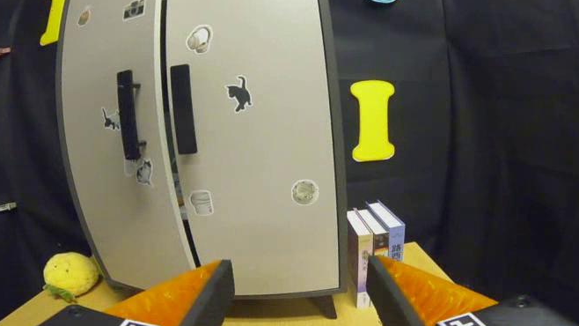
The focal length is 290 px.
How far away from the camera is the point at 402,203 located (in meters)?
0.965

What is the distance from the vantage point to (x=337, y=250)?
0.465 metres

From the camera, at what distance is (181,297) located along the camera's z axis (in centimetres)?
10.5

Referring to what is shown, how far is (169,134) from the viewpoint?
40.1 cm

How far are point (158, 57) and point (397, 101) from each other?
76.6 centimetres

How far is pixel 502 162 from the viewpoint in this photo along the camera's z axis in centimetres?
71.1

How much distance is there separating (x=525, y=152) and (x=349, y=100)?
59.8cm

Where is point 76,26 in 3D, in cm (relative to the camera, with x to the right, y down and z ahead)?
(-41.5, -28.0, 35.4)

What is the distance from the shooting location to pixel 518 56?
0.556m

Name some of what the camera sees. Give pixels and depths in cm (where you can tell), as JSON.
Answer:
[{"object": "yellow plush toy", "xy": [72, 272]}, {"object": "pale shoe cabinet", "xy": [247, 103], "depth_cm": 39.1}]

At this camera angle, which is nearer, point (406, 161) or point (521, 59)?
point (521, 59)

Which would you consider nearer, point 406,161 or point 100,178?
point 100,178

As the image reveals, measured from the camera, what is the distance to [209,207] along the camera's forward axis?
42.1 cm

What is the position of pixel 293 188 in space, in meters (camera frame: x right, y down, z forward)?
(0.006, 0.044, 0.427)

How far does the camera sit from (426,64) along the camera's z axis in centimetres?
86.9

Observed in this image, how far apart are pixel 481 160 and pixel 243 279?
859 millimetres

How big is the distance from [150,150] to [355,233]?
0.429 metres
